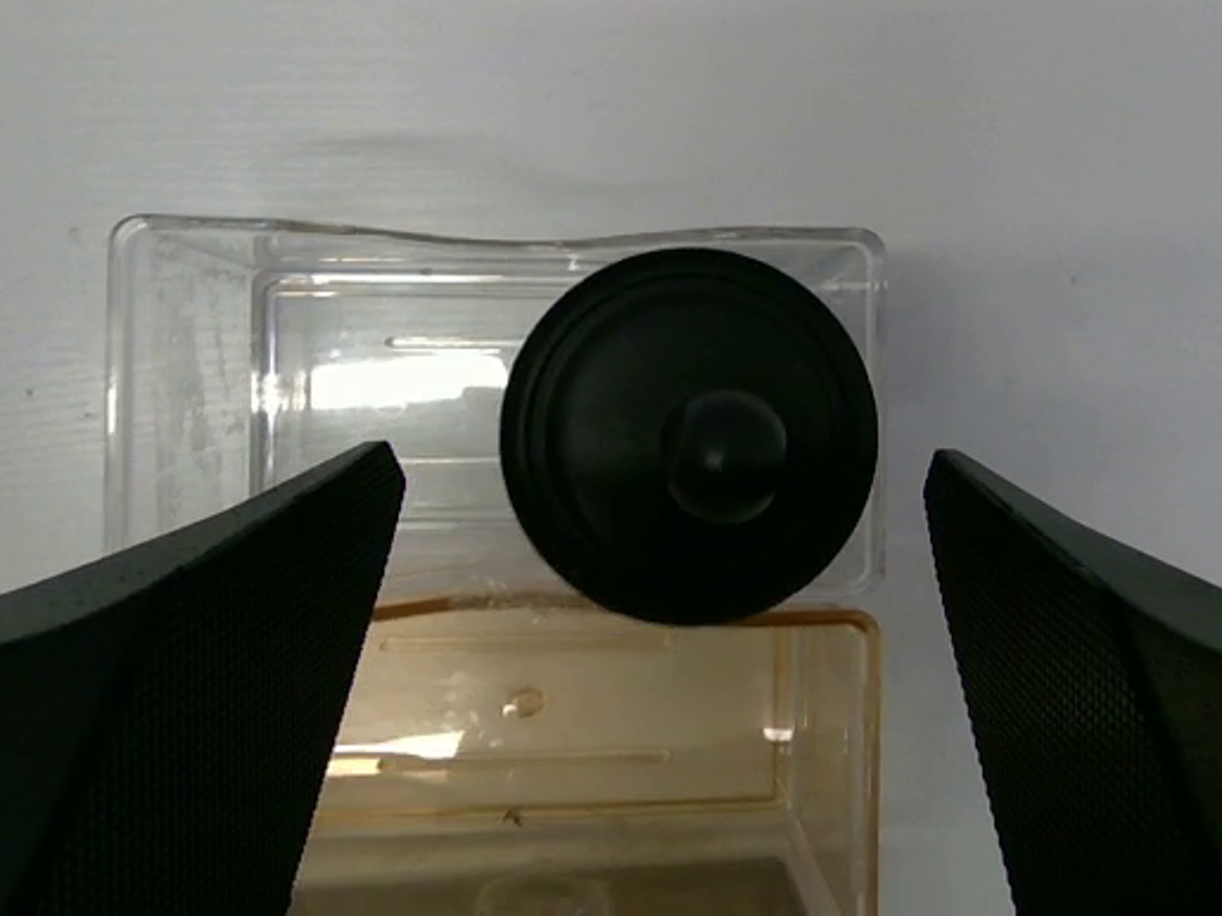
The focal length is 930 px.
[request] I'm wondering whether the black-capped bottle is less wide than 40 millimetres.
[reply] no
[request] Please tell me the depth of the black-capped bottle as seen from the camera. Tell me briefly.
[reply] 110 millimetres from the camera.
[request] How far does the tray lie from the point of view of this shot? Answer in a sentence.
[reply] Its depth is about 243 millimetres.
